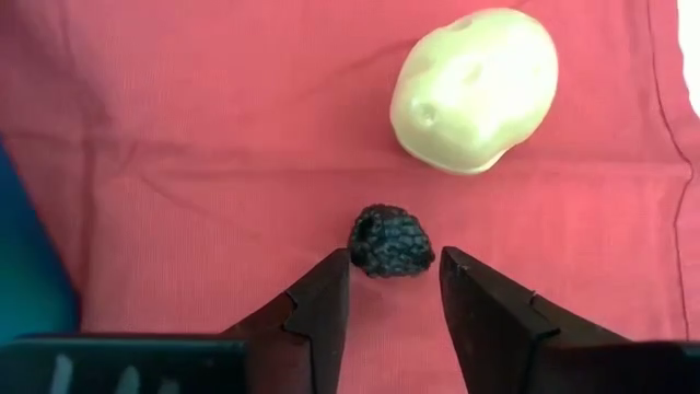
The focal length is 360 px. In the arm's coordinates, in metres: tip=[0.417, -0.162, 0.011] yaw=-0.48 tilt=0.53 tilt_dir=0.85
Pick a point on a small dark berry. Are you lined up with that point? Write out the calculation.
Small dark berry: at (391, 241)
Spot straight below the gripper: (385, 262)
Offset right in the image: about -0.001 m
Offset up in the image: about 0.005 m
Image right, in the arm's axes = (cos(yaw), sin(yaw)) = (cos(-0.48), sin(-0.48)) = (0.887, -0.462)
Image up, in the arm's axes = (-sin(yaw), cos(yaw)) = (0.462, 0.887)
Move = offset right * image right + offset up * image up = -0.001 * (0.887, -0.462) + 0.005 * (0.462, 0.887) = (0.001, 0.005) m
Goal = tip + move = (0.417, -0.162) + (0.001, 0.005) = (0.418, -0.157) m
Distance to move = sqrt(0.001^2 + 0.005^2) = 0.005 m
Lined up (within 0.02 m)? 0.005 < 0.02, so yes
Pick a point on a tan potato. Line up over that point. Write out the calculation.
Tan potato: at (476, 89)
Spot straight below the gripper: (385, 262)
Offset right in the image: about 0.020 m
Offset up in the image: about 0.046 m
Image right, in the arm's axes = (cos(yaw), sin(yaw)) = (cos(-0.48), sin(-0.48)) = (0.887, -0.462)
Image up, in the arm's axes = (-sin(yaw), cos(yaw)) = (0.462, 0.887)
Move = offset right * image right + offset up * image up = 0.020 * (0.887, -0.462) + 0.046 * (0.462, 0.887) = (0.039, 0.032) m
Goal = tip + move = (0.417, -0.162) + (0.039, 0.032) = (0.456, -0.130) m
Distance to move = sqrt(0.039^2 + 0.032^2) = 0.050 m
Lined up to begin with (within 0.02 m)? 0.050 >= 0.02, so no
